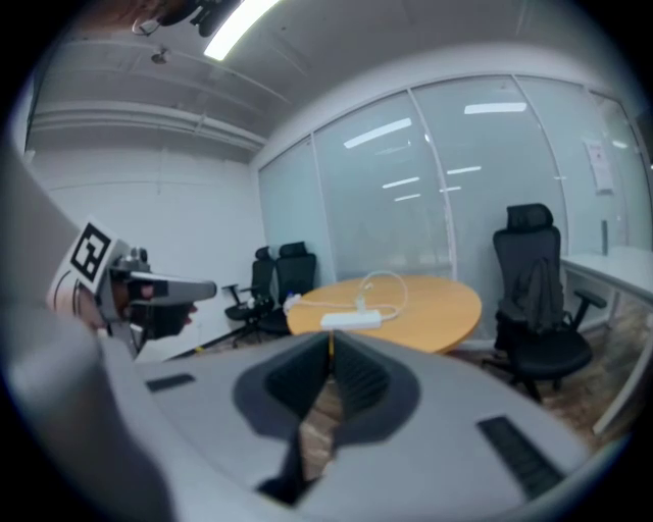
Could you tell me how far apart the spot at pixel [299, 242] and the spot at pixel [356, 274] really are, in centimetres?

About 73 cm, straight-line.

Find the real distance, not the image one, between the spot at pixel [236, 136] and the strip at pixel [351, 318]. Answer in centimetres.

Close to 263 cm.

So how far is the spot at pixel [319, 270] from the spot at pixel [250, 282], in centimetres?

Straight line: 115 cm.

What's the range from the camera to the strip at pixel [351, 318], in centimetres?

About 55 cm.

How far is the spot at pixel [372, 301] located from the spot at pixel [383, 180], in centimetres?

I get 99 cm.

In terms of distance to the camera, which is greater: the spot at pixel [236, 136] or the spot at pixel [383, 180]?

Farther: the spot at pixel [236, 136]

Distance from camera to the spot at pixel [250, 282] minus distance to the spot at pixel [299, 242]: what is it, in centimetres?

The spot at pixel [250, 282] is 40 cm farther back.

